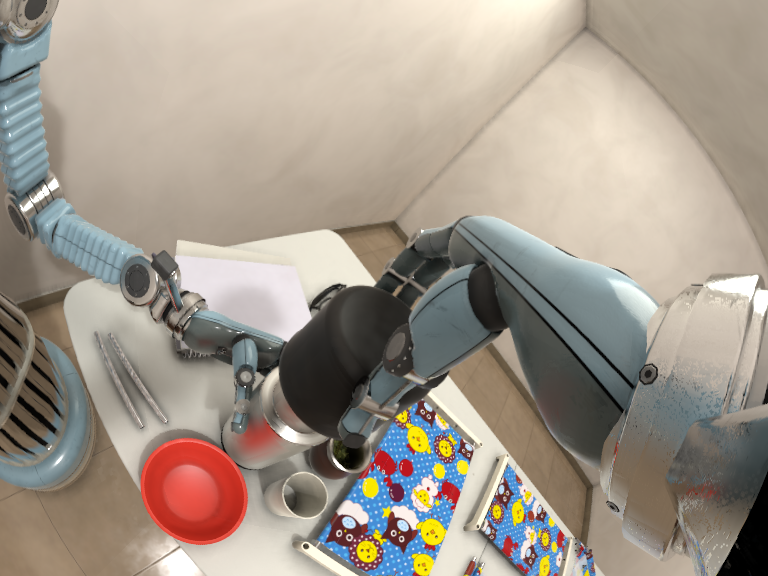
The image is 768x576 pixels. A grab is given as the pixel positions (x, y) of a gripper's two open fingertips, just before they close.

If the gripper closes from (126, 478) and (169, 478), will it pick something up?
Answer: Yes

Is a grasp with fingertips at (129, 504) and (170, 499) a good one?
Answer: Yes

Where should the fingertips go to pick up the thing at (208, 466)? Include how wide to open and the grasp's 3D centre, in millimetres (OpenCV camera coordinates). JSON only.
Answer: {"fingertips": [[126, 484], [168, 484]], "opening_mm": 60, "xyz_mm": [-300, 249, 269]}

